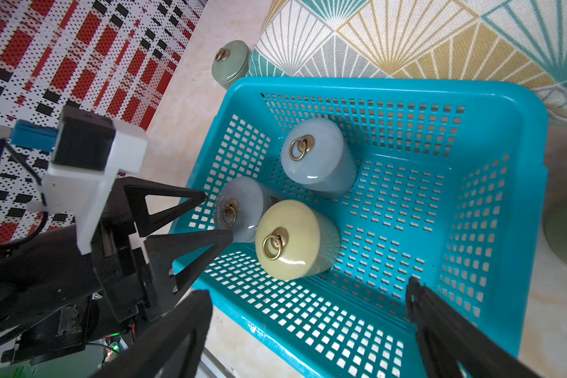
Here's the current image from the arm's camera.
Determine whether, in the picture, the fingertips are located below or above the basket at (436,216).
The fingertips appear below the basket at (436,216) in the picture.
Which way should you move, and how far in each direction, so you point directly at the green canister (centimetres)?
13.3 cm to the left and 9.5 cm up to line up with the green canister.
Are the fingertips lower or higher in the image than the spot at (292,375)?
The fingertips are higher in the image.
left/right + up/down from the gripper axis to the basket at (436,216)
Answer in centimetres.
The sideways and vertical offset from the gripper's axis to the basket at (436,216) is 15.6 cm to the right and 6.1 cm down.
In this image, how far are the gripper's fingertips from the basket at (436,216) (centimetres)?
The fingertips are 22.8 cm from the basket.
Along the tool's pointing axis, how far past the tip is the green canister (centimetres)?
About 34.7 cm.
